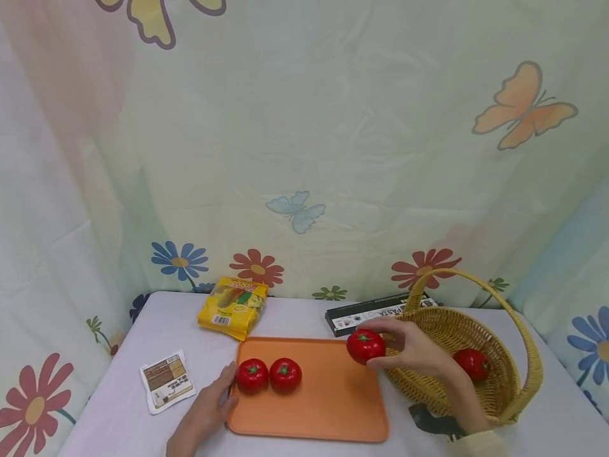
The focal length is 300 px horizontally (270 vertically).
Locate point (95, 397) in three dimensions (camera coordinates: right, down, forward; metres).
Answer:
(-0.440, 0.397, 0.588)

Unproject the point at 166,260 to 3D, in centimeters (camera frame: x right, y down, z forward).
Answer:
(-36.6, 9.4, 76.2)

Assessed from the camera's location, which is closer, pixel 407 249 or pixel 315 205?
pixel 315 205

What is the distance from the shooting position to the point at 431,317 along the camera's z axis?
2.541 feet

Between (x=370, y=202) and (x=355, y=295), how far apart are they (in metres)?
0.332

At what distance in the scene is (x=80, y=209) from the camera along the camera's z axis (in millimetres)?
560

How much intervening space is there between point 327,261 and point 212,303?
0.312 meters

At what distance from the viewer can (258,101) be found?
482 mm

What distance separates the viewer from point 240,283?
80.7 cm

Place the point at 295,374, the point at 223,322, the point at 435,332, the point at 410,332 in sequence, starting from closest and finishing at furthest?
the point at 410,332 < the point at 295,374 < the point at 223,322 < the point at 435,332

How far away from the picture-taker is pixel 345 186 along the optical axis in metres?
0.608

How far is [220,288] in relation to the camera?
2.589 ft

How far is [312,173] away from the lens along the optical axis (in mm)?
583

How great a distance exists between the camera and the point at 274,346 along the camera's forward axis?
70.8 centimetres

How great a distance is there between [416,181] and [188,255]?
0.561 meters

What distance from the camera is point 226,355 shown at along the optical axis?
676 mm

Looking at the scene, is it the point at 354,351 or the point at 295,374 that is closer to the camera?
the point at 354,351

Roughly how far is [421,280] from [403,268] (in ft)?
0.425

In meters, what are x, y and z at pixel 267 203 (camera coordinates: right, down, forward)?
(-0.081, -0.059, 0.643)

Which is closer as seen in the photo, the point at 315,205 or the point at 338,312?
the point at 315,205

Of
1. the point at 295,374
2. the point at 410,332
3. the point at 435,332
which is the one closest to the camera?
the point at 410,332

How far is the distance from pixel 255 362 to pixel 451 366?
0.365 meters

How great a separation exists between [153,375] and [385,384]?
0.493 metres
